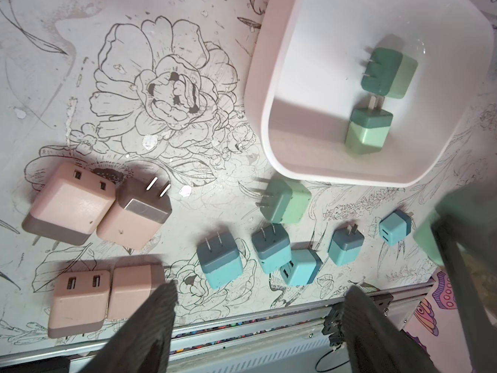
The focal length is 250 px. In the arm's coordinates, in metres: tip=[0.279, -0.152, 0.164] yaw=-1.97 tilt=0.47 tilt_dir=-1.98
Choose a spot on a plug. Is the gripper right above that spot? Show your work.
Plug: at (75, 199)
Going straight down, the gripper lands at: (180, 142)
Offset right in the picture ≈ -0.078 m
Offset up in the picture ≈ -0.015 m
Picture right, in the arm's axes = (cos(yaw), sin(yaw)) = (cos(-1.97), sin(-1.97)) = (-0.389, -0.921)
Picture up, in the arm's axes = (-sin(yaw), cos(yaw)) = (0.921, -0.389)
Move = offset right × picture right + offset up × picture up = -0.078 × (-0.389, -0.921) + (-0.015) × (0.921, -0.389) = (0.017, 0.078) m
New position = tip + move = (0.279, -0.152) + (0.017, 0.078) = (0.296, -0.074) m
Distance to move = √(0.017² + 0.078²) = 0.080 m
Lined up (within 0.02 m)? 0.080 ≥ 0.02, so no
